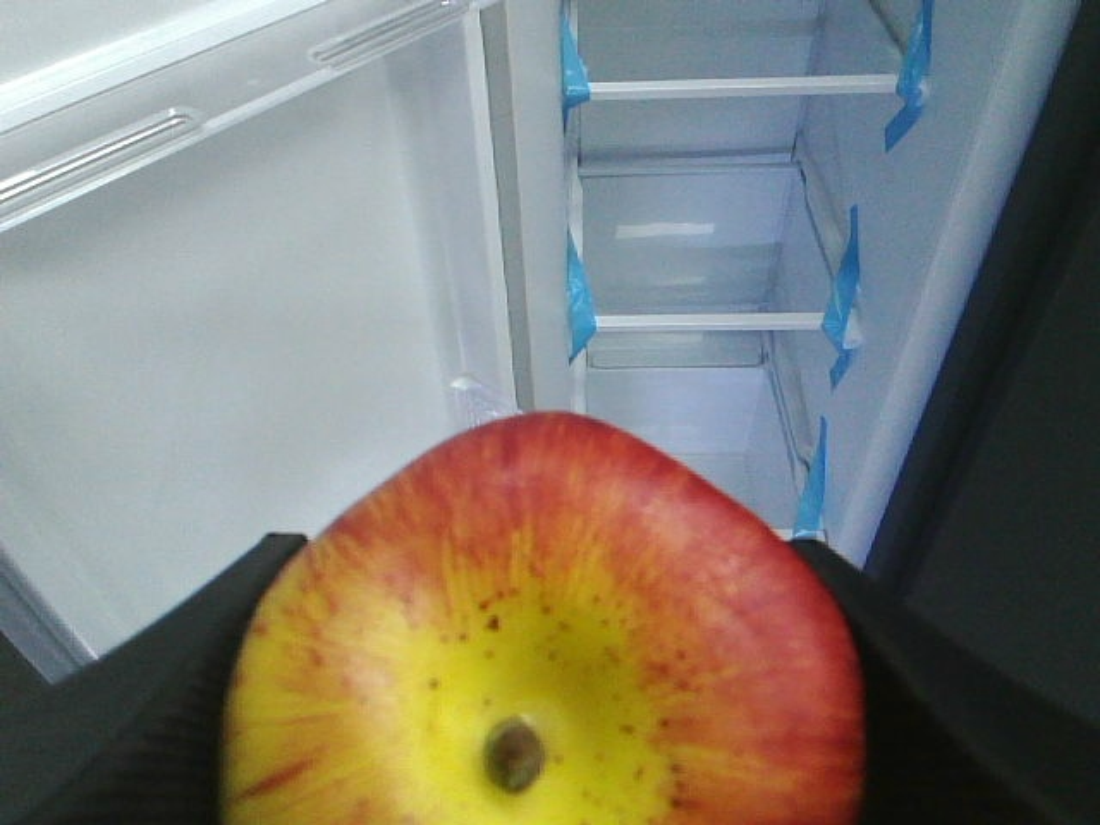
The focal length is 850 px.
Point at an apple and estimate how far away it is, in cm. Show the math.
Location: (547, 631)
Endpoints: (253, 618), (843, 618)
Span in pixels = 843 - 253 = 590 px
Actual span ~ 6.3 cm
Depth = focal length * actual span / span in pixels = 850 * 6.3 / 590 = 9.1 cm
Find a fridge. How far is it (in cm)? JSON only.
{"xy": [318, 236], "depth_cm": 45.8}
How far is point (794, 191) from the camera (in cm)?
111.2
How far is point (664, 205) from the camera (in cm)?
115.9
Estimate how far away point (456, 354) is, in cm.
59.6
